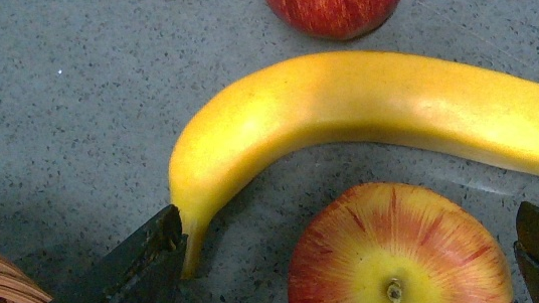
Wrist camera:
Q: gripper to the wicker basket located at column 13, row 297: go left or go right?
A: Left
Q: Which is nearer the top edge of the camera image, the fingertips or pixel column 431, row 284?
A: The fingertips
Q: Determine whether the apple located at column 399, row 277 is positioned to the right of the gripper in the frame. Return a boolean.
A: True
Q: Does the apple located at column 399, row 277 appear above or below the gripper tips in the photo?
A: Below
